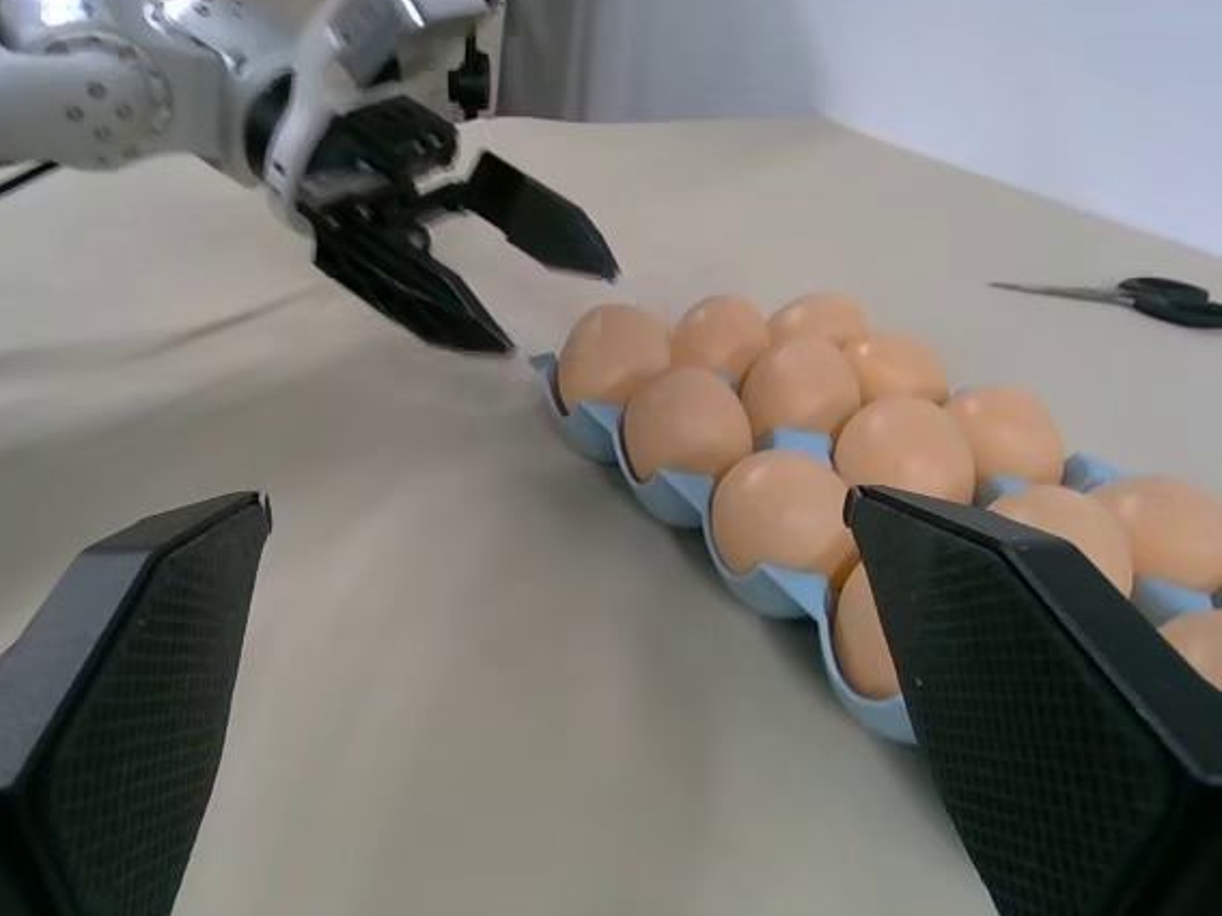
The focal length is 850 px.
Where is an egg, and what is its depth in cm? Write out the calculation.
Pixel: (684, 423)
Endpoints: (623, 425), (746, 422)
Size in the image = sqrt((746 - 623)^2 + (425 - 422)^2) = 123 px
Real size: about 4.1 cm
Distance from the camera = focal length * real size / size in the image = 850 * 4.1 / 123 = 28.3 cm
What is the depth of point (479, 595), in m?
0.255
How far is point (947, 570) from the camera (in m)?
0.082
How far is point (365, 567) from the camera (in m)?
0.261
